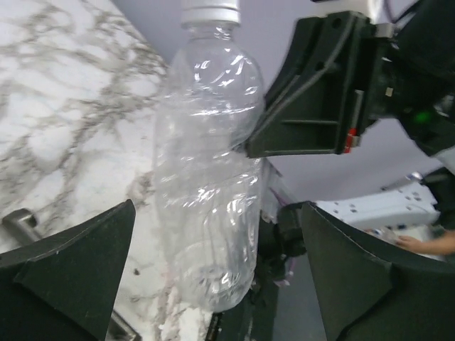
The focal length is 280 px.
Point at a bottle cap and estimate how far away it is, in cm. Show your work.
Location: (196, 11)
Edges: (183, 12), (239, 12)
Size in the image = 239 - 183 = 56 px
Actual size ≈ 3.1 cm
Depth = focal length · actual size / size in the image = 280 · 3.1 / 56 = 15.5 cm
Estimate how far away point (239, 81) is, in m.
0.161
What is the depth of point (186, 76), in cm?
15.6
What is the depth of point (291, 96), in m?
0.193
